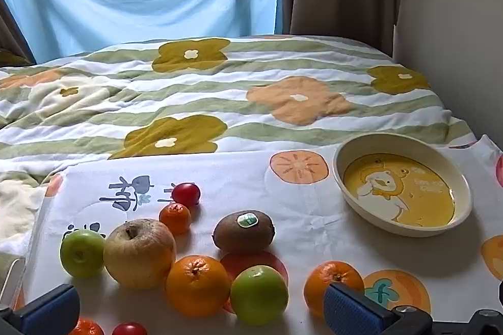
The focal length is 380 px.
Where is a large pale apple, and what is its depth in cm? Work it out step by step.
Pixel: (140, 254)
Endpoints: (103, 254), (176, 254)
Size in pixels = 176 - 103 = 73 px
Actual size ≈ 6.9 cm
Depth = focal length × actual size / size in pixels = 380 × 6.9 / 73 = 35.9 cm
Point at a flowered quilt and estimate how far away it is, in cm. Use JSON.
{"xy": [157, 103], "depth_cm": 105.3}
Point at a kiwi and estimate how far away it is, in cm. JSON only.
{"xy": [243, 231], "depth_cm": 38.7}
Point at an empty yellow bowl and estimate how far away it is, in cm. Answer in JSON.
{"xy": [402, 189], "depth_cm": 45.3}
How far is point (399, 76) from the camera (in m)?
1.080
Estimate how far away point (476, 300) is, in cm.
32.5
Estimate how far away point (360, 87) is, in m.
1.057
